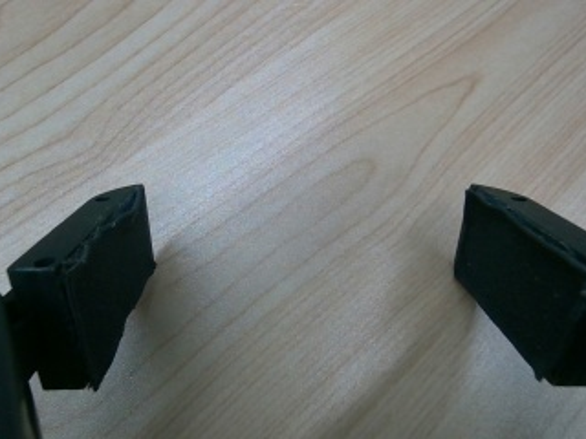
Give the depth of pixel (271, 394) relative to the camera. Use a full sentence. The estimated depth of pixel (271, 394) from the camera is 3.5 inches.
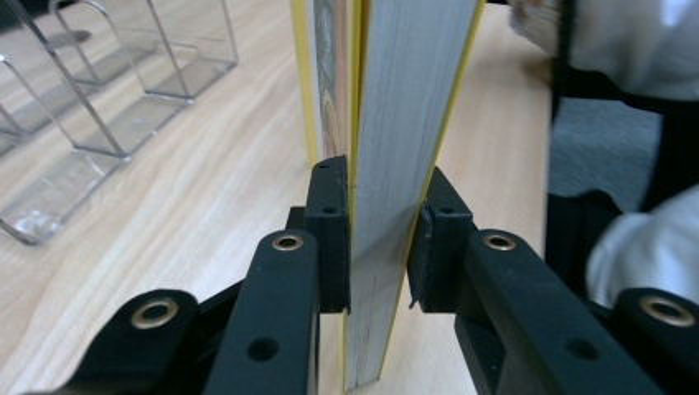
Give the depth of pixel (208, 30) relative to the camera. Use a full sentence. The estimated depth of pixel (208, 30) from the camera is 16.3 inches.
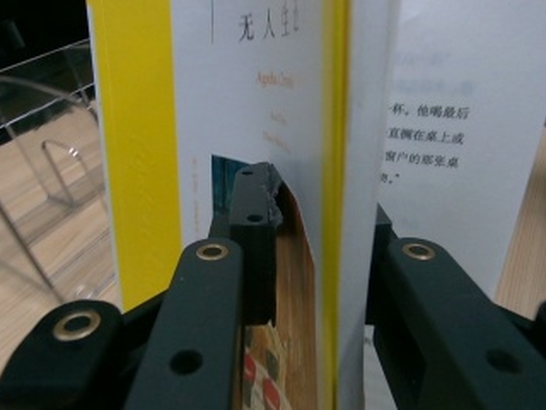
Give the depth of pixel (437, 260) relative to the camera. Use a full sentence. The estimated depth of pixel (437, 260) from the camera is 2.9 inches.
